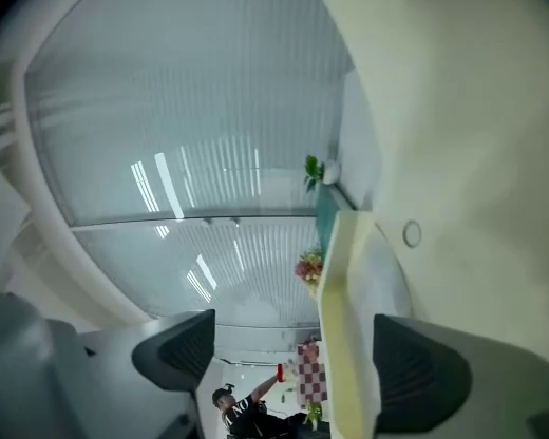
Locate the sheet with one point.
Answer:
[372,281]

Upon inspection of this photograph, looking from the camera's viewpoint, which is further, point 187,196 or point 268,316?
point 268,316

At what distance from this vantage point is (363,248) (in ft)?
0.823

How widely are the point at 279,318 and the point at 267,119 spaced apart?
1.188 meters

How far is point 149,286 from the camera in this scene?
3.118 feet

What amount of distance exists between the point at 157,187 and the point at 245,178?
34.5 centimetres

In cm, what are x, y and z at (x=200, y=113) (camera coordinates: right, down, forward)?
(-21.1, -29.9, 39.3)

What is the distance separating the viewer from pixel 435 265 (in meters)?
0.108

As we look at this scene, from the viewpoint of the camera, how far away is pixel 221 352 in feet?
6.847

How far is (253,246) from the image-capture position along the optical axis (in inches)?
25.80

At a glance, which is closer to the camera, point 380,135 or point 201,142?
point 380,135

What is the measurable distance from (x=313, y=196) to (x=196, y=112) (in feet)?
1.426

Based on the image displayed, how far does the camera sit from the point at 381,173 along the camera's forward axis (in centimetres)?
21.4

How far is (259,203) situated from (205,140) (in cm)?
25.9

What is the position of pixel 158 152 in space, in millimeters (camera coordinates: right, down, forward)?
(-383, -226, 458)

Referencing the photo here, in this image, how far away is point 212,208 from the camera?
1.875 ft

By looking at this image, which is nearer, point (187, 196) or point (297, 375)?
point (187, 196)

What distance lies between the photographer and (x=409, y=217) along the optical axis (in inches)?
6.05
